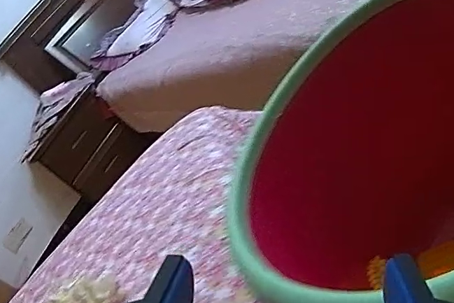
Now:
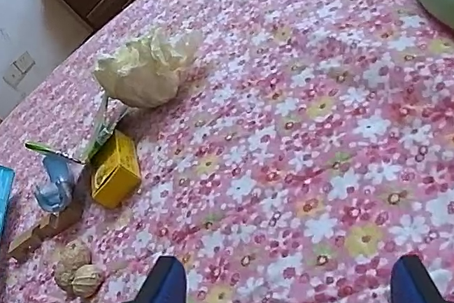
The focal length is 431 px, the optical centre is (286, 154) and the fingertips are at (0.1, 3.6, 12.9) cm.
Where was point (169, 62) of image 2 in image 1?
[95, 301]
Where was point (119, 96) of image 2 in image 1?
out of view
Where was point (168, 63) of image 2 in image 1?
[94, 301]
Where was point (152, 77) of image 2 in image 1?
out of view
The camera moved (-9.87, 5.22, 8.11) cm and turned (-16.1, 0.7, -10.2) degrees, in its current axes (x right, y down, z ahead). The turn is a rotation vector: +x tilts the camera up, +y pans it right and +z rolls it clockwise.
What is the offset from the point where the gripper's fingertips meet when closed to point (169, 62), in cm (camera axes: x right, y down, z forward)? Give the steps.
Match in image 1: (95, 301)
Lens distortion: too large to triangulate
Estimated depth ≈ 23.8 cm
Right of the camera ≈ -6.7 cm
Down from the camera ≈ -5.3 cm
Offset = (right, down, depth) − fingertips = (-6.7, -5.3, 23.8) − (0.1, 3.6, 12.9) = (-6.8, -8.9, 10.9) cm
Between the fingers? no
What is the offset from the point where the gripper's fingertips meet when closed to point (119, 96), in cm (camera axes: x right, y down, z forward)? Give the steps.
Match in image 1: out of view, so can't triangulate
Estimated depth ≈ 24.4 cm
Right of the camera ≈ -10.1 cm
Down from the camera ≈ -3.5 cm
Offset = (right, down, depth) − fingertips = (-10.1, -3.5, 24.4) − (0.1, 3.6, 12.9) = (-10.2, -7.1, 11.5) cm
Between the fingers? no
